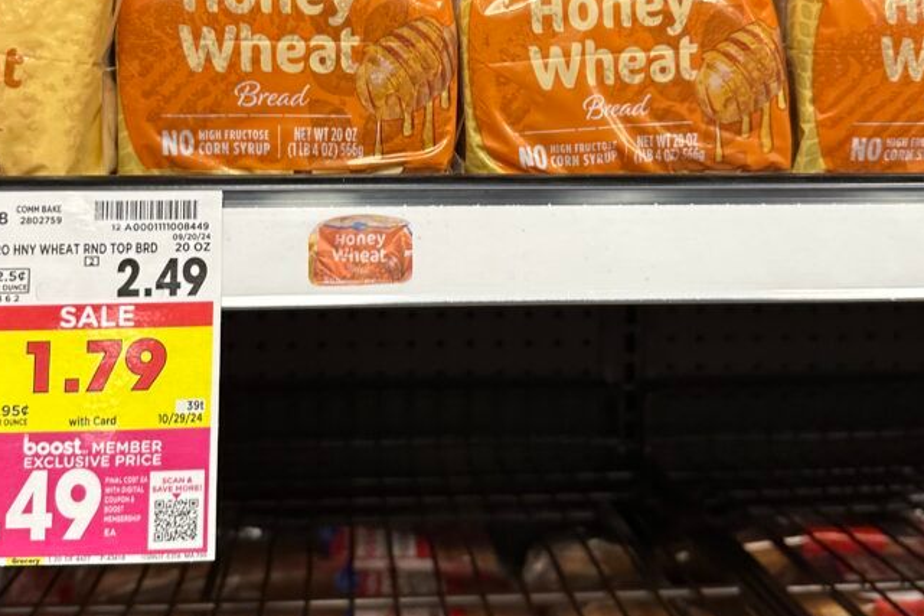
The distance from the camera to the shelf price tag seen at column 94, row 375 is 377 millimeters.
